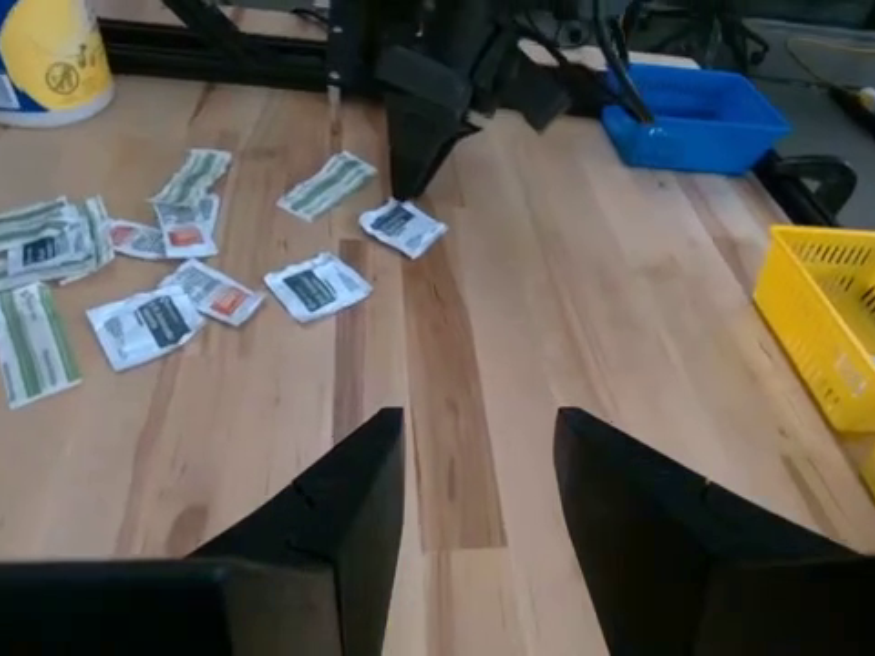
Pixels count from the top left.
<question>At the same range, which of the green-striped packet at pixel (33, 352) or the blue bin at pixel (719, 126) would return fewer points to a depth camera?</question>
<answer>the green-striped packet</answer>
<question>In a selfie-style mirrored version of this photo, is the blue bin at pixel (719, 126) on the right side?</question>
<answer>no</answer>
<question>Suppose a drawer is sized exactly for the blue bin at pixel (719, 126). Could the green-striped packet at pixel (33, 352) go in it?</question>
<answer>yes</answer>
